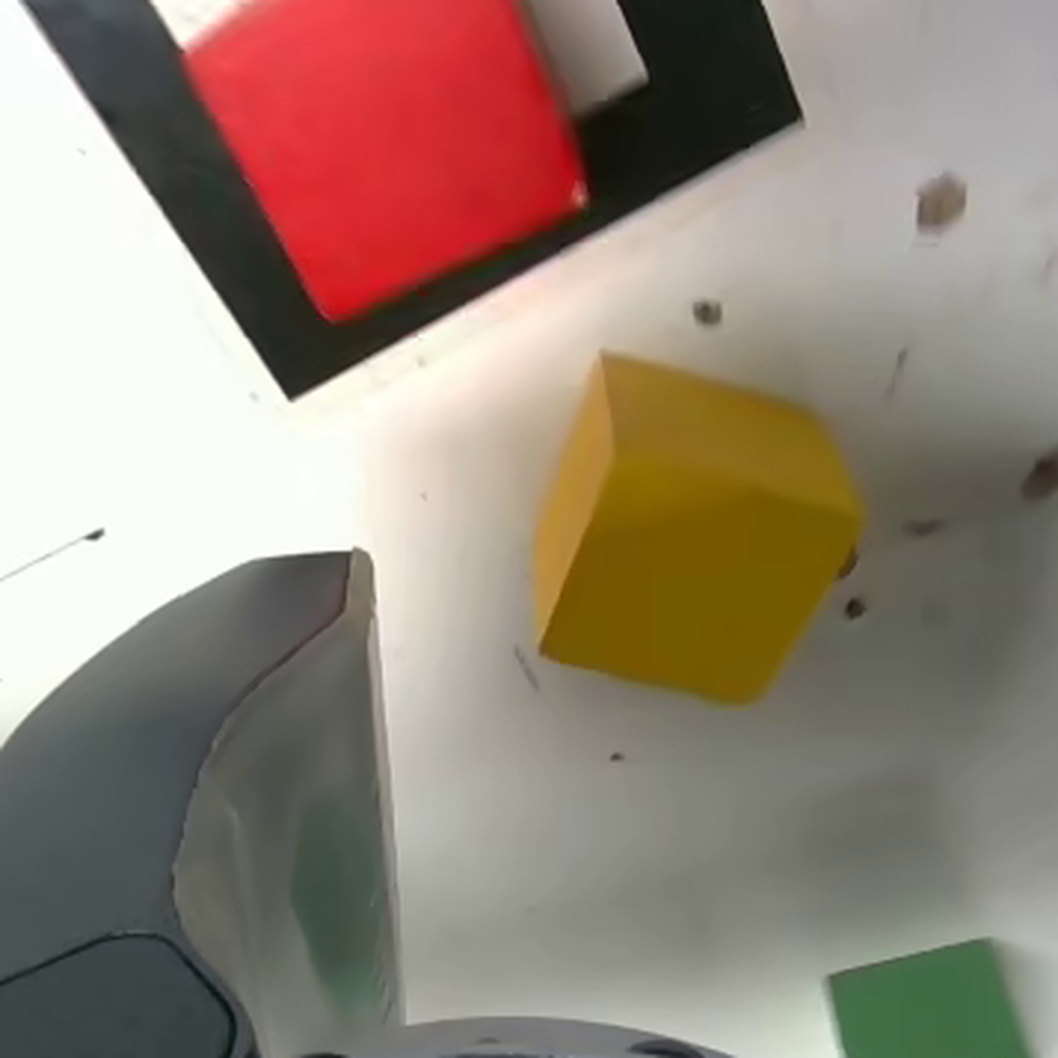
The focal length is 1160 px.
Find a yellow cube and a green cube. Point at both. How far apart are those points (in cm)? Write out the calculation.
Yellow cube: at (694, 526), depth ≈ 17.7 cm
Green cube: at (935, 1015), depth ≈ 27.5 cm
Offset in the image plane ≈ 13.6 cm
Depth offset = 27.5 − 17.7 = 9.8 cm
Total distance = √(offset in the image plane² + depth offset²) = √(13.6² + 9.8²) = 16.8 cm
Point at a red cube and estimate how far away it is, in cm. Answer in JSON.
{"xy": [389, 120], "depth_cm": 14.8}
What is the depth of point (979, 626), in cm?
22.9
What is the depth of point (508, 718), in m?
0.26
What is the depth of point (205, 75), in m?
0.15
